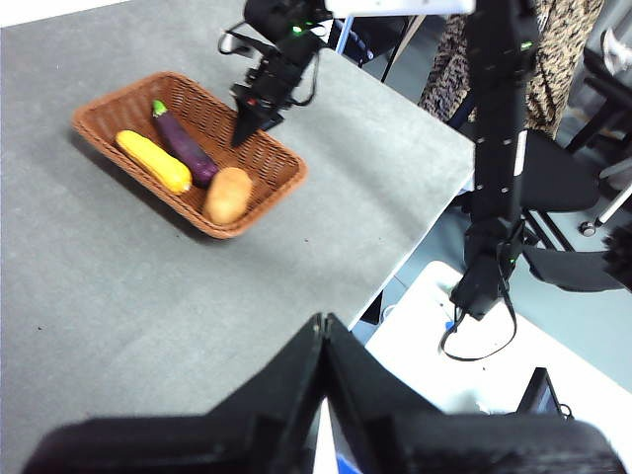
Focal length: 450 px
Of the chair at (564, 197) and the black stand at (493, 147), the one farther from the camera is the chair.
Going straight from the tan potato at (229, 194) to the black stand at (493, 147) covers 34.1 centimeters.
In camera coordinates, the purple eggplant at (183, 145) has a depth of 64.6 centimeters.
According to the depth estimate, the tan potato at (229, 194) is 61.1 centimeters from the camera.
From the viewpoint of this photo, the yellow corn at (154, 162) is 59.1 centimeters away.
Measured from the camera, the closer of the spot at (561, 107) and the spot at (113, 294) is the spot at (113, 294).
